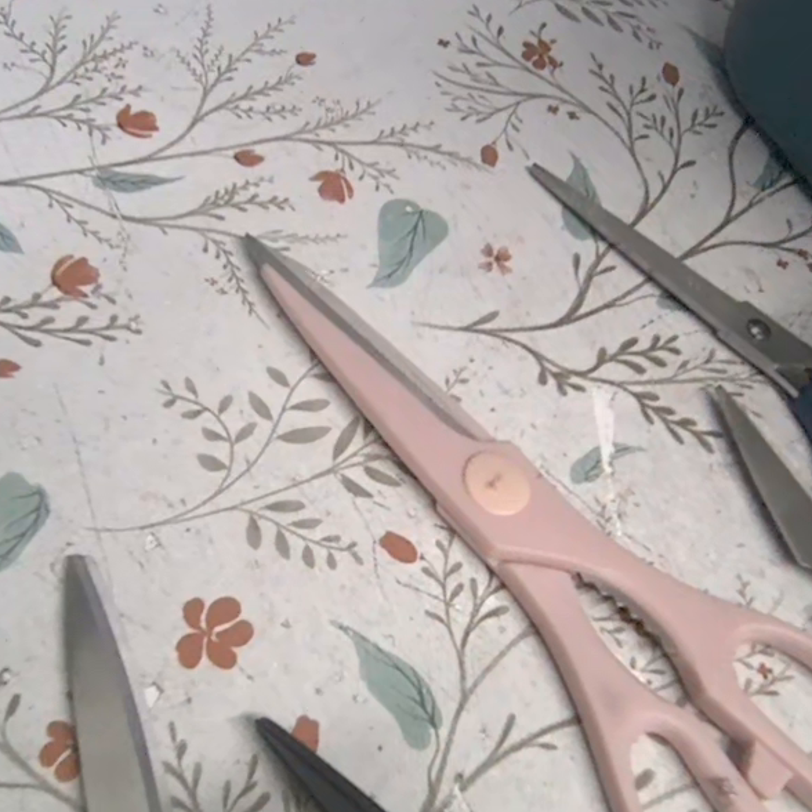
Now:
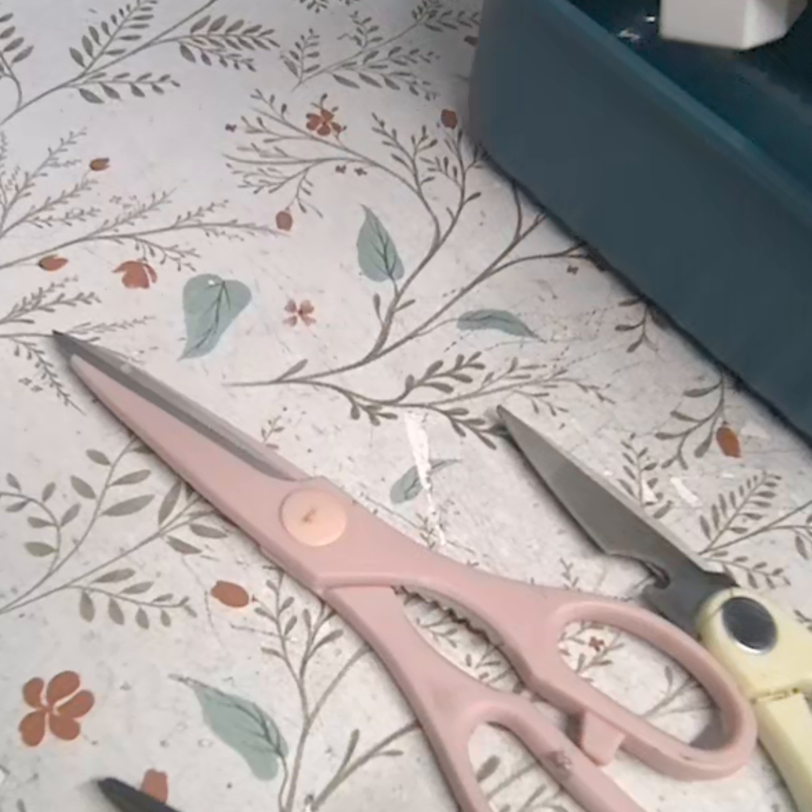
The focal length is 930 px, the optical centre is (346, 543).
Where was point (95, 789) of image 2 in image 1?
[249, 726]
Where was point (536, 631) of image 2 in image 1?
[712, 646]
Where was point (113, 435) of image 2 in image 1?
[295, 356]
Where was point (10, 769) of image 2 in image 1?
[164, 688]
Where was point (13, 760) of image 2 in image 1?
[168, 679]
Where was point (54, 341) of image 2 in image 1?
[244, 244]
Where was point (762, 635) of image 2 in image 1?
out of view
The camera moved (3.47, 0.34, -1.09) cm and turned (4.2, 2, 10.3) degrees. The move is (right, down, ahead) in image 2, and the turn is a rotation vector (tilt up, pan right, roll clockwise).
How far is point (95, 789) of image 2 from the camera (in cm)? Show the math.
Match in image 1: (249, 726)
Lens distortion: small, but non-square pixels can throw off triangulation
Depth ≈ 20.0 cm
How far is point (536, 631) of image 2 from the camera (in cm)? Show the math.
Match in image 1: (712, 646)
Lens distortion: small
Corrected for the turn = (712, 646) rotated by (-4.2, -2, -10.3) degrees = (696, 649)
Disparity in x = 696 - 536 = 160 px
Pixels from centre = 696 - 346 = 350 px
Depth = (focal length * move right - pixels from centre * move ahead) / disparity = (930 * 3.47 - 350 * (-1.09)) / 160 = (3227.1 - (-381.5)) / 160 = 3608.6 / 160 = 22.6 cm
